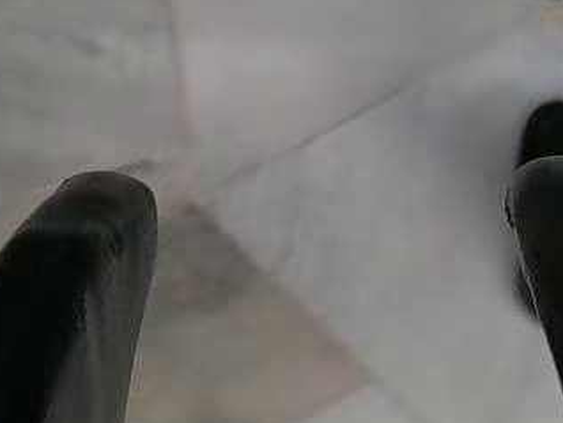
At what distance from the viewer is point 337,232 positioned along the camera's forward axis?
65.4 cm

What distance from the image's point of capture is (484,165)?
619 millimetres

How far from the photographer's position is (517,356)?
645 mm

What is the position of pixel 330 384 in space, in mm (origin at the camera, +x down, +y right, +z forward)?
(161, 46, 683)

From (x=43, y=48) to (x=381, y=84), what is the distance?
1.045 ft

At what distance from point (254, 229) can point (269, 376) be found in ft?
0.47

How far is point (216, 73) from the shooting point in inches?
25.38

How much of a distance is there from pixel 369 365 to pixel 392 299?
0.218ft

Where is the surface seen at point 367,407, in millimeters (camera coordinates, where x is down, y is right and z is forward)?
(182, 81, 681)

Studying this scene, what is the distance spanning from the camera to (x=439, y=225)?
0.64 meters

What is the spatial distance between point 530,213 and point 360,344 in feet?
1.92

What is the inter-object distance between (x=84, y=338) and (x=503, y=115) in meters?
0.59

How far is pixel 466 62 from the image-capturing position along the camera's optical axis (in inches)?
23.79

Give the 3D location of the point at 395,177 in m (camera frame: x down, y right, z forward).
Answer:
(-0.030, 0.102, 0.634)

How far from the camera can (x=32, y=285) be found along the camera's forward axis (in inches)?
2.66

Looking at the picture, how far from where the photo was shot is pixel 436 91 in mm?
613

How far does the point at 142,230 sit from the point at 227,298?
23.52 inches

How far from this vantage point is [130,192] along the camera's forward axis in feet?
0.31
